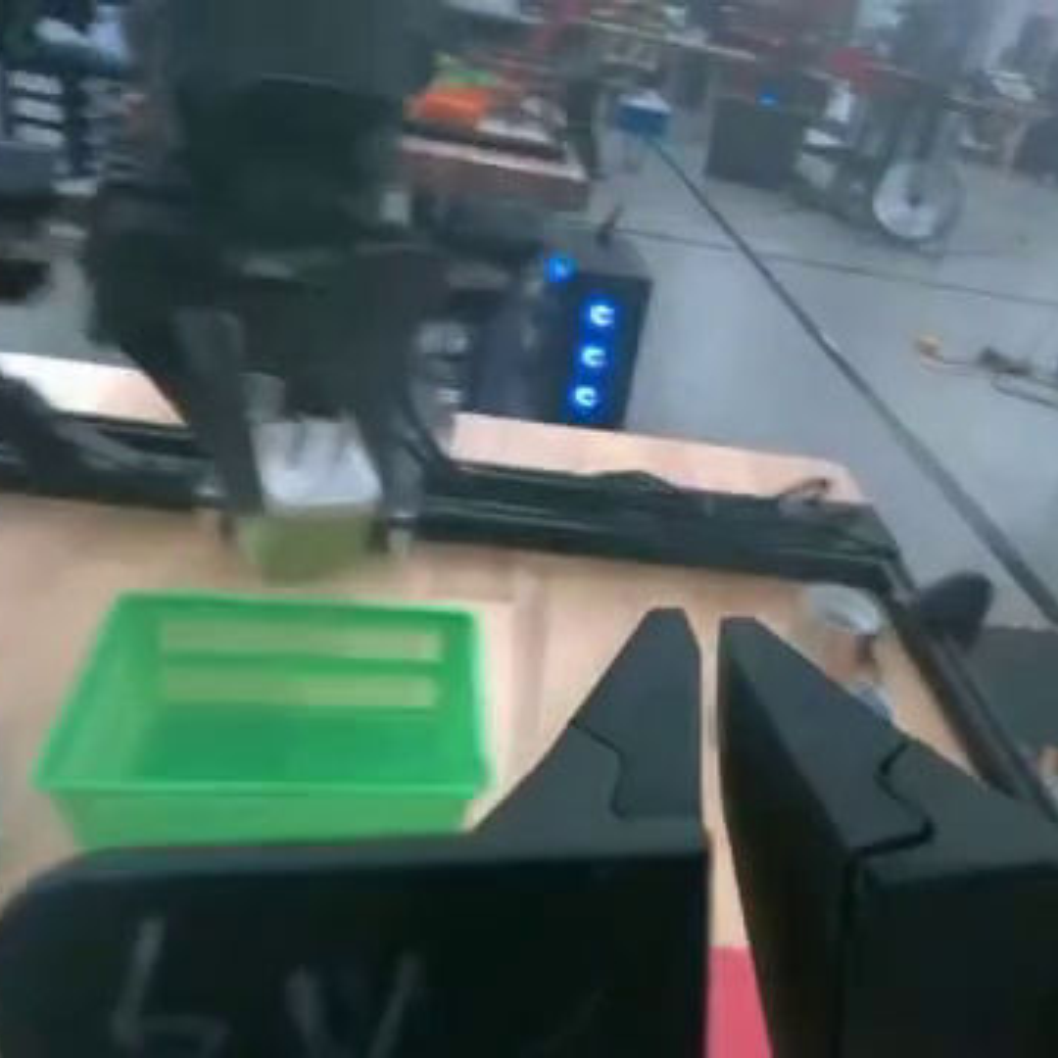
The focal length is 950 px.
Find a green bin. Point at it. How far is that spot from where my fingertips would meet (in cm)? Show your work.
Where the fingertips would meet: at (728, 683), depth ≈ 10.9 cm
Green bin: at (268, 721), depth ≈ 42.3 cm
Forward = object depth - fingertip depth = 42.3 - 10.9 = 31.4 cm
Right of the fingertips ≈ -17.4 cm
Down from the fingertips ≈ 7.1 cm
Total distance = √(forward² + right² + down²) = √(31.4² + (-17.4)² + 7.1²) = 36.6 cm
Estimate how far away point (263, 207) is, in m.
0.28
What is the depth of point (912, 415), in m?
3.57
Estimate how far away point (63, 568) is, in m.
0.49
